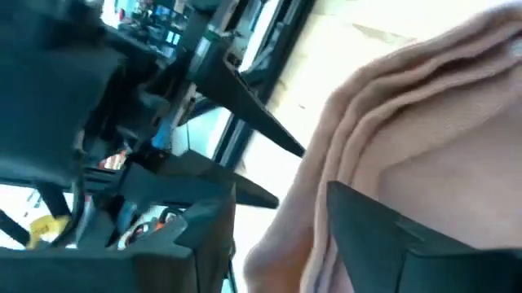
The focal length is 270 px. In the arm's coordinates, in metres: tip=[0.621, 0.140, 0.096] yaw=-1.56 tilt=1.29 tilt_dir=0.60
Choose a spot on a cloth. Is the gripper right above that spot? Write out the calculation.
Cloth: at (418, 137)
Going straight down, the gripper lands at: (429, 220)
Gap right in the image: about 0.017 m, ignoring height (the point only appears left of the landing spot because of the viewpoint)
Gap up in the image: about 0.042 m
Image right, in the arm's axes = (cos(yaw), sin(yaw)) = (cos(-1.56), sin(-1.56)) = (0.011, -1.000)
Image up, in the arm's axes = (-sin(yaw), cos(yaw)) = (1.000, 0.011)
Move = gap right * image right + gap up * image up = 0.017 * (0.011, -1.000) + 0.042 * (1.000, 0.011) = (0.042, -0.017) m
Target = tip + move = (0.621, 0.140) + (0.042, -0.017) = (0.663, 0.123) m
Distance to move = sqrt(0.042^2 + (-0.017)^2) = 0.045 m
Lined up (within 0.02 m)? 0.045 >= 0.02, so no
